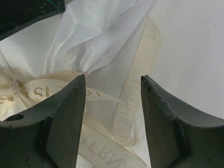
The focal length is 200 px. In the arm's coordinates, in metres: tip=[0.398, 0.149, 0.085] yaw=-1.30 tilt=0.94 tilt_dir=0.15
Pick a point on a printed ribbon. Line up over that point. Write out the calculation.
Printed ribbon: at (1, 93)
Spot straight below the gripper: (102, 74)
Offset right in the picture ≈ -0.086 m
Offset up in the picture ≈ -0.011 m
Picture right, in the arm's axes = (cos(yaw), sin(yaw)) = (cos(-1.30), sin(-1.30)) = (0.267, -0.964)
Picture up, in the arm's axes = (-sin(yaw), cos(yaw)) = (0.964, 0.267)
Move = offset right × picture right + offset up × picture up = -0.086 × (0.267, -0.964) + (-0.011) × (0.964, 0.267) = (-0.034, 0.080) m
New position = tip + move = (0.398, 0.149) + (-0.034, 0.080) = (0.364, 0.229) m
Distance to move = √((-0.034)² + 0.080²) = 0.087 m
Already lined up (within 0.02 m)? 0.087 ≥ 0.02, so no
